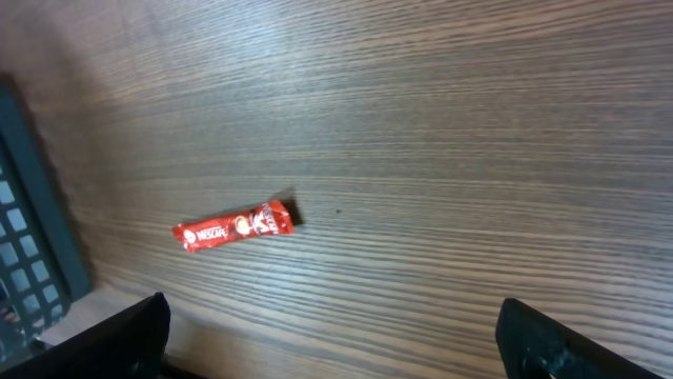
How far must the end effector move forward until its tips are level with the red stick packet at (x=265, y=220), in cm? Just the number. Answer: 18.3
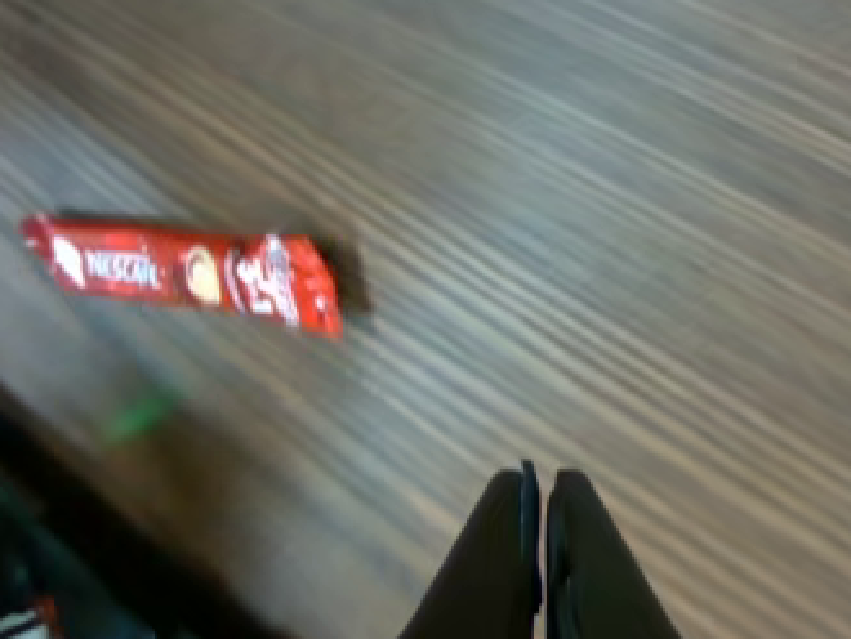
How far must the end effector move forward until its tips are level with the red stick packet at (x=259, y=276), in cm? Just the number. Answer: 14.3
